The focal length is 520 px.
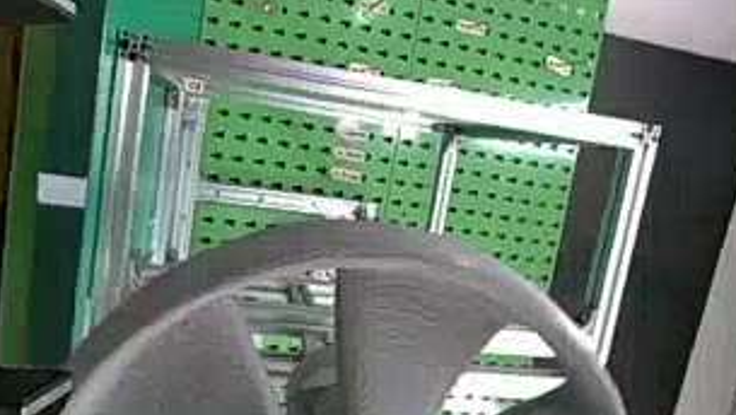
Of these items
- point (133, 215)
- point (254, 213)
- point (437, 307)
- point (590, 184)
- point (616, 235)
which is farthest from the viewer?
point (590, 184)

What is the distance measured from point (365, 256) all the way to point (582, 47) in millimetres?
1371

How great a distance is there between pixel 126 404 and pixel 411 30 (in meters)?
1.174

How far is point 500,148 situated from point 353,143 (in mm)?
390

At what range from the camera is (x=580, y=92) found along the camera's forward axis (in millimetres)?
1407

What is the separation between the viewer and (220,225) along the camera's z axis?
3.930 ft

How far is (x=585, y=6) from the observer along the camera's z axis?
53.93 inches

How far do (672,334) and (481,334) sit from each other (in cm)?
176.0

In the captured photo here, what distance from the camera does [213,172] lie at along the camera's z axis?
3.858 ft

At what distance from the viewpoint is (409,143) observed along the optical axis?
129.9 centimetres

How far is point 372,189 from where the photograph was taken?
1.291 meters

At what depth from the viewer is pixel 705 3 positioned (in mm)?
1592

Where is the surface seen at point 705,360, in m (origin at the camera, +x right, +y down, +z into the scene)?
(1.081, 0.493, 1.800)

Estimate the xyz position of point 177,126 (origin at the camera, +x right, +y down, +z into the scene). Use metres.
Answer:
(-0.273, -0.116, 0.719)

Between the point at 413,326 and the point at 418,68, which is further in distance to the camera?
the point at 418,68

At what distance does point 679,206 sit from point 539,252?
524 mm

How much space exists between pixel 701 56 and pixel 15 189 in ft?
5.844

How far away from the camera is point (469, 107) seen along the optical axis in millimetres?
418

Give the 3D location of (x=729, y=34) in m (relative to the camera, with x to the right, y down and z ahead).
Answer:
(1.061, -0.511, 1.630)

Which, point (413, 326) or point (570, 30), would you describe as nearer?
point (413, 326)

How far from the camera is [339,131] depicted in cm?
124.4

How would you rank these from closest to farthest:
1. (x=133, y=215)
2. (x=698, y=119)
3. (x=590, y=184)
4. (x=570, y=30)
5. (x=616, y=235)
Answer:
(x=133, y=215), (x=616, y=235), (x=570, y=30), (x=590, y=184), (x=698, y=119)

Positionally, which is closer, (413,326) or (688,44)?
(413,326)
